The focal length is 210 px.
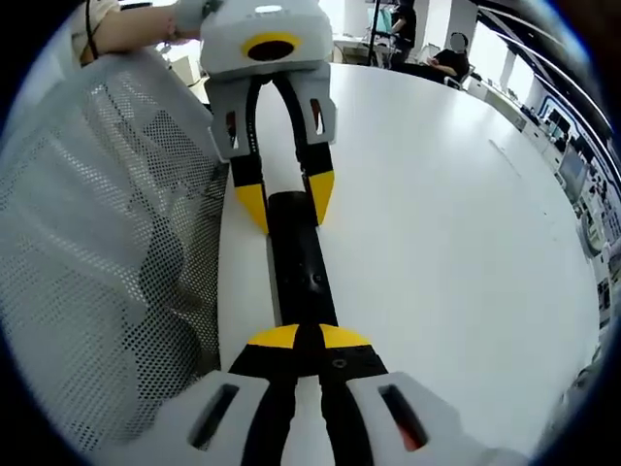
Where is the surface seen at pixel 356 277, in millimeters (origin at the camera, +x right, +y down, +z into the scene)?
(38, 35, 156)

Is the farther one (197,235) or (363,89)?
(363,89)

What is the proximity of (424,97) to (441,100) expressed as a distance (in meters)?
0.079

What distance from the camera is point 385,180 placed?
0.694 feet

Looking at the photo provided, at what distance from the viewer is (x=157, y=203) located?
152mm

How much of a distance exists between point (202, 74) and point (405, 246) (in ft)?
16.732

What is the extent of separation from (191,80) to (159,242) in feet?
15.576

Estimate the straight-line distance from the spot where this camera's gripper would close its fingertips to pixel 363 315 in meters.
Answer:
0.033

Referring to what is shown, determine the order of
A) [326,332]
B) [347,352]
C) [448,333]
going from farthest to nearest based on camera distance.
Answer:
[448,333]
[326,332]
[347,352]

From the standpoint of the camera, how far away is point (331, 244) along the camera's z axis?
0.561 ft

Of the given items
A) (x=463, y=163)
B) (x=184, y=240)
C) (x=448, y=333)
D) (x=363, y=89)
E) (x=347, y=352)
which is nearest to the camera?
(x=347, y=352)

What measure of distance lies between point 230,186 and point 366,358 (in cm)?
20.2

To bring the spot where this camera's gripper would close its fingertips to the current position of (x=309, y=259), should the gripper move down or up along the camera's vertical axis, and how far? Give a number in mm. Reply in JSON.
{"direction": "up", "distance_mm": 35}

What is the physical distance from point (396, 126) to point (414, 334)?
0.303m

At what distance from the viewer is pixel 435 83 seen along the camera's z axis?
1.754ft

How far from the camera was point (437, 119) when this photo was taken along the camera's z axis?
1.049 ft

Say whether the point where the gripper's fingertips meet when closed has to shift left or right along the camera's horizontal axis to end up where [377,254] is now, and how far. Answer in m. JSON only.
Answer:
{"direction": "right", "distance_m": 0.047}

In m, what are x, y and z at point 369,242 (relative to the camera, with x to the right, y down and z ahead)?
(0.052, 0.009, 0.172)

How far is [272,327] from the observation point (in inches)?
5.33

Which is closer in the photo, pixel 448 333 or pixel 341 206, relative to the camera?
pixel 448 333

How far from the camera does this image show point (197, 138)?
206 mm

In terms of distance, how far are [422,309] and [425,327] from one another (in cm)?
1.6

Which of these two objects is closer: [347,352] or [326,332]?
[347,352]

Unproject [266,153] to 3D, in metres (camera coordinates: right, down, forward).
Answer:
(-0.052, -0.097, 0.235)

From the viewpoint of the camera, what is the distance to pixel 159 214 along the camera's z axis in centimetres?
15.1

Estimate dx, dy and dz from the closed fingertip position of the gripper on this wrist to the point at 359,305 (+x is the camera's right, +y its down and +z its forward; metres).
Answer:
(0.027, 0.000, 0.016)

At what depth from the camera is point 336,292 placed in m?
0.149
